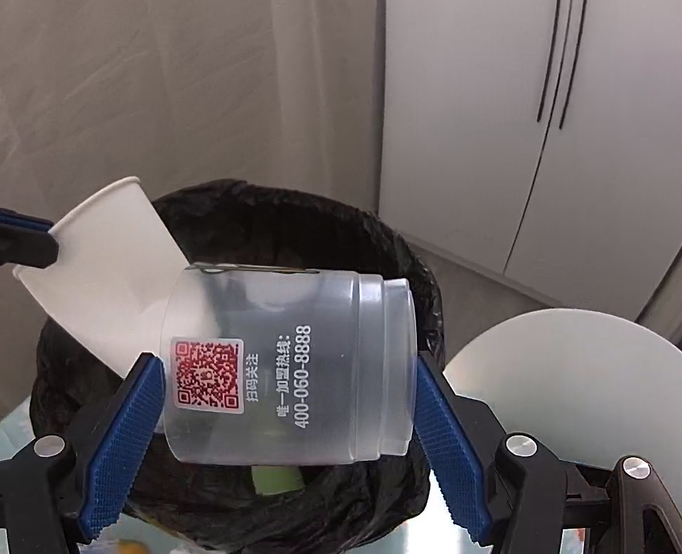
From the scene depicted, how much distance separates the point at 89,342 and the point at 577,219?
1.251 meters

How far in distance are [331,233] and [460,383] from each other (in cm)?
21.8

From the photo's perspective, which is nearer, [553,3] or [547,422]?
[547,422]

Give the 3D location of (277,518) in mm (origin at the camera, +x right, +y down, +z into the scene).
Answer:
(-22, 95, 151)

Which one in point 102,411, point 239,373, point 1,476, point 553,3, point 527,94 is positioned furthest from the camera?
point 527,94

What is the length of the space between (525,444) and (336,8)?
1.016 metres

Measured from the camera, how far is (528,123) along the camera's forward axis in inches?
40.66

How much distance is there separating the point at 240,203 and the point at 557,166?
103.3 cm

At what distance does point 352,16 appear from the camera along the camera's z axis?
938 millimetres

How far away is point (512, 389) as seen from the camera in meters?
0.412

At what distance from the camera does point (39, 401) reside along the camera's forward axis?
184 millimetres

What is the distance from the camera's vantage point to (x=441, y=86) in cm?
111.3

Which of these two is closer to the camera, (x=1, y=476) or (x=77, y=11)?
(x=1, y=476)

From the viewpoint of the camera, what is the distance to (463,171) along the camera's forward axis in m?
1.262

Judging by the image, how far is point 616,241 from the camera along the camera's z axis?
3.532 ft

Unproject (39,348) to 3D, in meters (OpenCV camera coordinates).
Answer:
(-0.175, 0.046, 0.209)

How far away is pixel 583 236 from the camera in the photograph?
1.141 m

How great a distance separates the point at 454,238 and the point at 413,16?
2.422 ft

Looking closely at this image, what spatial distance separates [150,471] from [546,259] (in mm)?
1283

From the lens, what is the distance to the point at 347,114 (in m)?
1.119

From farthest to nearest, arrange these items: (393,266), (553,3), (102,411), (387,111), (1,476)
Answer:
(387,111), (553,3), (393,266), (102,411), (1,476)

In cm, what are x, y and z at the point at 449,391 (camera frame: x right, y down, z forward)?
(2.7, 2.8, 10.1)

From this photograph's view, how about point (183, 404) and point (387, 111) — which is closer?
point (183, 404)
